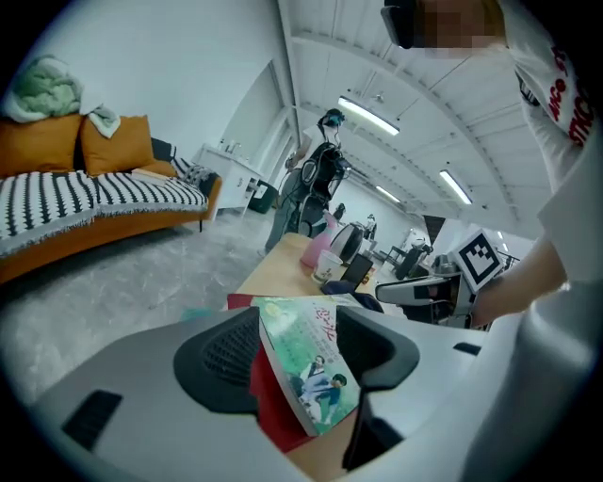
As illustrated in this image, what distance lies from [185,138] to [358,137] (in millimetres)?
4024

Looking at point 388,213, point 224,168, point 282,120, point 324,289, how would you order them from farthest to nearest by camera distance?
1. point 388,213
2. point 282,120
3. point 224,168
4. point 324,289

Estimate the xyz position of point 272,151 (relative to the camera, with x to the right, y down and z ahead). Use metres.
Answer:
(-0.887, -2.718, 4.029)

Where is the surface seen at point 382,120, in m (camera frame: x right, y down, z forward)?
(1.484, -2.143, 1.940)

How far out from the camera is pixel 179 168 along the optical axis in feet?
3.302

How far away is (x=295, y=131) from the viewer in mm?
4186

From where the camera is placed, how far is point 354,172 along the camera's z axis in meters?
5.118

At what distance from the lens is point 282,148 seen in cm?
412.0

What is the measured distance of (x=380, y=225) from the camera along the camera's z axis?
5.347m

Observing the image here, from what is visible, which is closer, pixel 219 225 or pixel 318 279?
pixel 318 279

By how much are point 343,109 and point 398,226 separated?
15.718 feet

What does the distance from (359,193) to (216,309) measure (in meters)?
5.735

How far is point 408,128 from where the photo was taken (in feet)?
6.769

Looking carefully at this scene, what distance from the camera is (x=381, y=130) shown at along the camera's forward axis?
2.638 metres

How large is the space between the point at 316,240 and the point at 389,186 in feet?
19.543

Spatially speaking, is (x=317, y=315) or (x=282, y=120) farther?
(x=282, y=120)

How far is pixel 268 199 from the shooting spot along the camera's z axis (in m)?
3.418

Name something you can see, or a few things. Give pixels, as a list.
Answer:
- orange sofa (95, 198)
